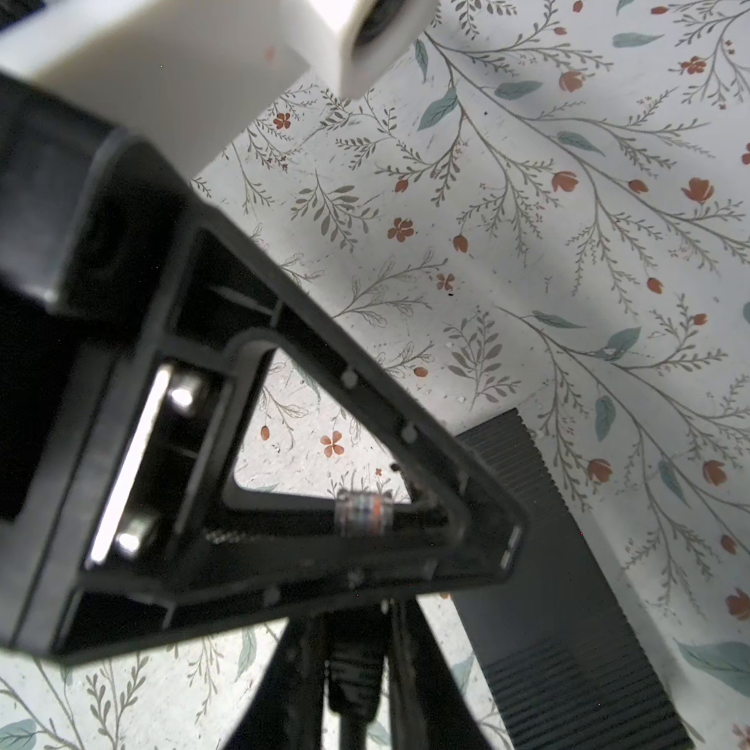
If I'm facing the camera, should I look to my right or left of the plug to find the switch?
Left

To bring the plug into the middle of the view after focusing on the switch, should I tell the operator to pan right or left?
Left

